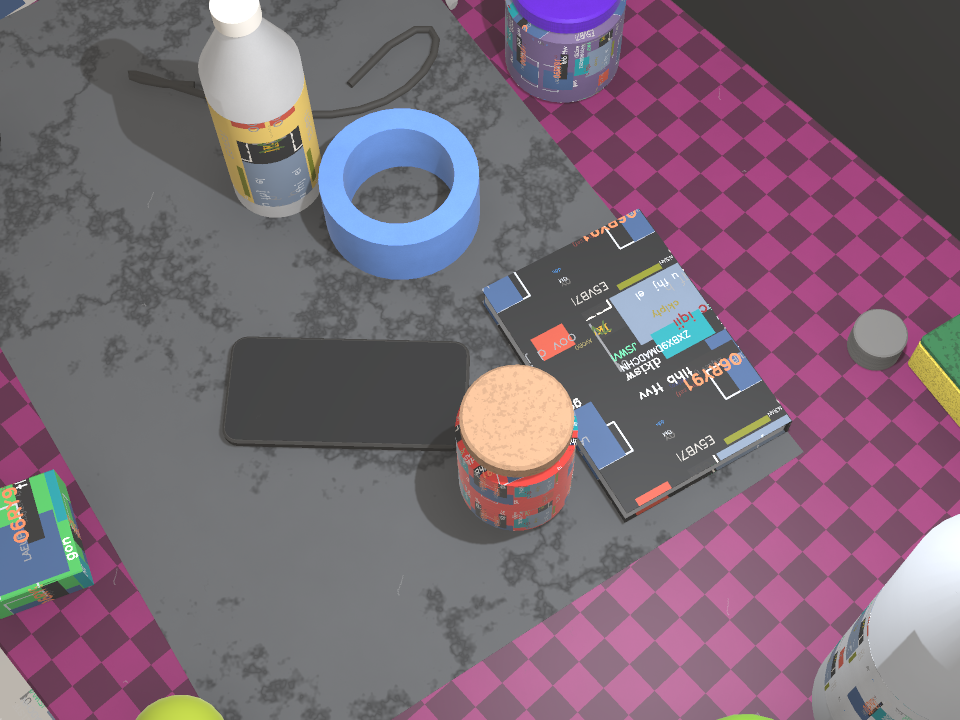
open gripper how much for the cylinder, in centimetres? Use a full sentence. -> The width of the cylinder is 3.5 cm.
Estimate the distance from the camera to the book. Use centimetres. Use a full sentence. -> From the viewpoint of this photo, the book is 98.1 cm away.
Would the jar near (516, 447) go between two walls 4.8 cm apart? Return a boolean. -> False
